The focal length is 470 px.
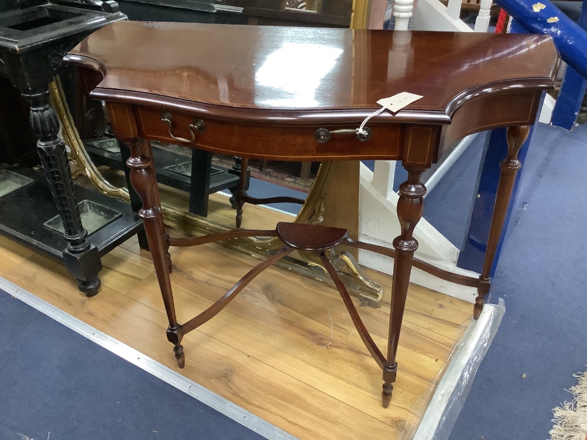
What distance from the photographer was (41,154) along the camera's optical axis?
1263 millimetres

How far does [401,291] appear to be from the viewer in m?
0.97

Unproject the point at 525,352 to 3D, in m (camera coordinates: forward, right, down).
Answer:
(1.32, 0.65, 0.37)

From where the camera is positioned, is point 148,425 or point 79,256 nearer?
point 148,425

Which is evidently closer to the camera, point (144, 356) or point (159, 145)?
point (144, 356)

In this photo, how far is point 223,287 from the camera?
5.10 feet

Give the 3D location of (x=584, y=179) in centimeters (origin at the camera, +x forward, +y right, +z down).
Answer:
(211, 131, -18)

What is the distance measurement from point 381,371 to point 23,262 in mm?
1271

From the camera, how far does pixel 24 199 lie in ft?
5.71

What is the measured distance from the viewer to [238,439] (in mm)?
1109

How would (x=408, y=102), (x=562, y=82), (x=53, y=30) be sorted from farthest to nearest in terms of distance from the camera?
(x=562, y=82) → (x=53, y=30) → (x=408, y=102)

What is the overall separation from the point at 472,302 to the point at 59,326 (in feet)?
4.16

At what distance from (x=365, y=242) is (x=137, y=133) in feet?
3.02

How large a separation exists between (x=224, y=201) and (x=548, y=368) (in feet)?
4.15

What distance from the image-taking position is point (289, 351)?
4.35 ft

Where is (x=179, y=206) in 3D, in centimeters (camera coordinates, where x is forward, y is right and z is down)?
(184, -44, -5)

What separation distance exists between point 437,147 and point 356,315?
54 cm

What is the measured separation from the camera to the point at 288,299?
1507mm

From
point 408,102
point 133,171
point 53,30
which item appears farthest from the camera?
point 53,30

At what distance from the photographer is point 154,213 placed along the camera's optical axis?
1.03 metres

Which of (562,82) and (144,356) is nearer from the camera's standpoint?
(144,356)

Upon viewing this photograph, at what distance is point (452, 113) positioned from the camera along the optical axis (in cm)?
76

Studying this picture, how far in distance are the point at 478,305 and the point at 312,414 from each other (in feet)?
1.94
